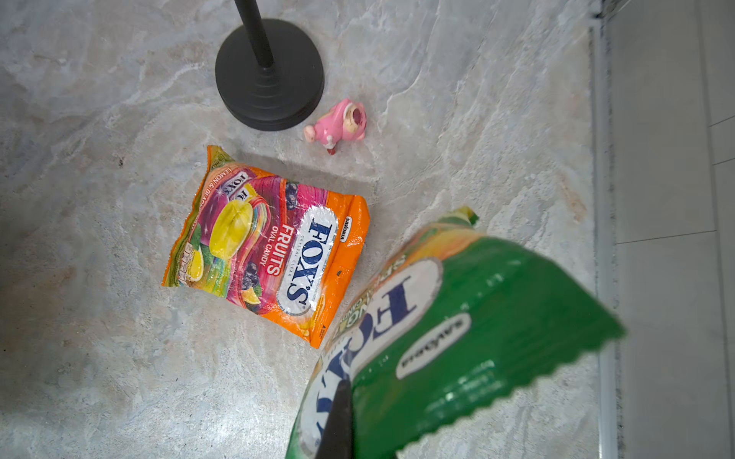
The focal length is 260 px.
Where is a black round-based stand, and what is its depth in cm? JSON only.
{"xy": [269, 75], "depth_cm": 26.7}
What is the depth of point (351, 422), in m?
0.072
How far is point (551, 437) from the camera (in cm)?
25.6
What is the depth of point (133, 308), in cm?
25.4
